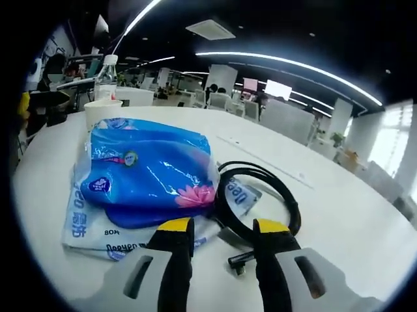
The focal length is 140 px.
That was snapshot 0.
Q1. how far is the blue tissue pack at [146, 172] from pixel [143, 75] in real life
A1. ~591.0 cm

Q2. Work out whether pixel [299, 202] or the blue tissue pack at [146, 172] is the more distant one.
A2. Pixel [299, 202]

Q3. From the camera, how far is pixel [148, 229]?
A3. ~9.7 cm

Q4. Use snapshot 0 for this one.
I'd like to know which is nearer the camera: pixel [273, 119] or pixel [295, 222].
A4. Pixel [295, 222]

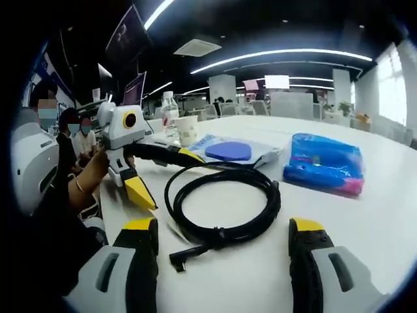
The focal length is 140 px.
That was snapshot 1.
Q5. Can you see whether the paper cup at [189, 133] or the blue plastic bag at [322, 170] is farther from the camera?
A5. The paper cup

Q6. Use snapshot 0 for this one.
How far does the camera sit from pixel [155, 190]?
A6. ~10.8 cm

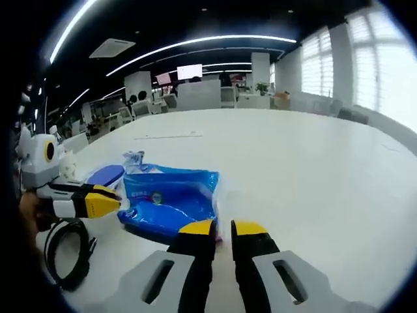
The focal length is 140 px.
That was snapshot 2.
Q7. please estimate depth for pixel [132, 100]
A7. ~276.2 cm

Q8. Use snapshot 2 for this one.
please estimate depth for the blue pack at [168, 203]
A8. ~14.9 cm

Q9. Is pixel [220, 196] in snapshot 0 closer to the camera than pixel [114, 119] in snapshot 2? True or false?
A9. True

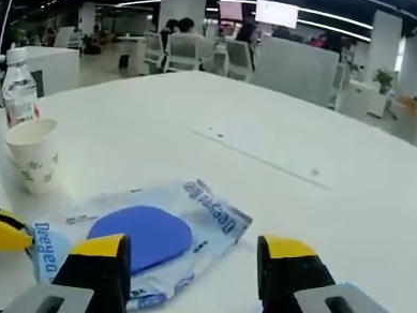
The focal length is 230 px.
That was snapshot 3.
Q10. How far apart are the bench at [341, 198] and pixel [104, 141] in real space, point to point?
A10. ~41.7 cm

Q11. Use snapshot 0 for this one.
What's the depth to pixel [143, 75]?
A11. ~403.3 cm

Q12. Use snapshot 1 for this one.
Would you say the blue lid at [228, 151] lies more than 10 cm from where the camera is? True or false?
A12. True

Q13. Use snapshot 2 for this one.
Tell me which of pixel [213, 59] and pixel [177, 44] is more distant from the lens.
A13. Pixel [213, 59]

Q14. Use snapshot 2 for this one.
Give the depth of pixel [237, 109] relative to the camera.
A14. ~91.1 cm

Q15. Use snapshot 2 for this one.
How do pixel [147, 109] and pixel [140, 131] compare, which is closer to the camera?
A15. Pixel [140, 131]

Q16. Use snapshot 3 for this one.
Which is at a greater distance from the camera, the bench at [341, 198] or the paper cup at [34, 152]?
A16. The bench

